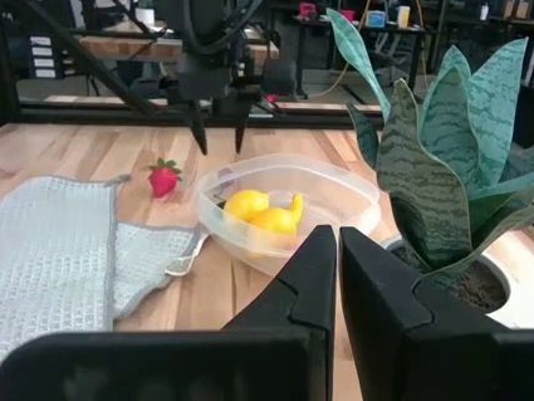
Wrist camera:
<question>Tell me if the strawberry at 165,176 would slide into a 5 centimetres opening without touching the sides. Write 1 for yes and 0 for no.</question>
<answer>1</answer>
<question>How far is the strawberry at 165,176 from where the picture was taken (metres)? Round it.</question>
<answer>0.49 metres</answer>
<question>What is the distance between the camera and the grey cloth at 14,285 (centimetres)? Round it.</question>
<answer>32 centimetres</answer>
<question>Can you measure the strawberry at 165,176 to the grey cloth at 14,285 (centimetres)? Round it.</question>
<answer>20 centimetres</answer>
